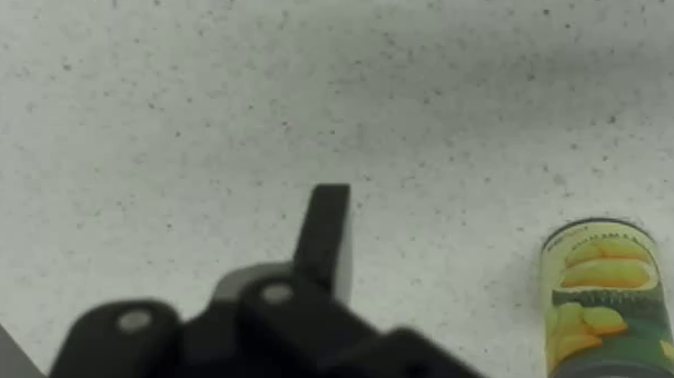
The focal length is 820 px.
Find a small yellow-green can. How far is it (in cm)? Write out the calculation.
Position in the image: (611, 356)
Edge pixels: (545, 312), (665, 304)
Span in the image = sqrt((665 - 545)^2 + (312 - 304)^2) = 120 px
Physical span ≈ 4.0 cm
Distance = focal length * physical span / span in the image = 820 * 4.0 / 120 = 27.3 cm
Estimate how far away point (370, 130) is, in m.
0.281
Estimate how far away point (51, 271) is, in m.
0.350
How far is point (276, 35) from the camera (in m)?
0.260
